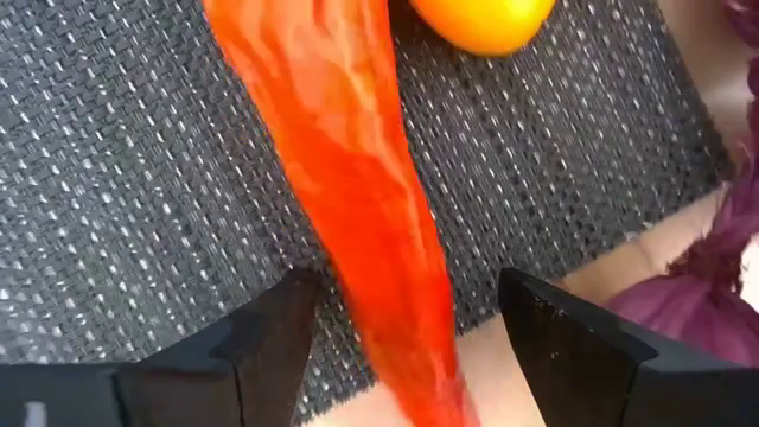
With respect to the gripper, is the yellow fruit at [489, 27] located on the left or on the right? Right.
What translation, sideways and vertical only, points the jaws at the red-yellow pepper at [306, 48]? Left: 0.025 m and up: 0.060 m.
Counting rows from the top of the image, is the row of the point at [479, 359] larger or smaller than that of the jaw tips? Larger.
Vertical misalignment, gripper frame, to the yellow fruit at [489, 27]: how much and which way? Up: 0.066 m.
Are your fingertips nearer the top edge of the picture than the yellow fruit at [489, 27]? No.
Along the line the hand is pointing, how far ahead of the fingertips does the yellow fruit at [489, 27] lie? Around 0.006 m.
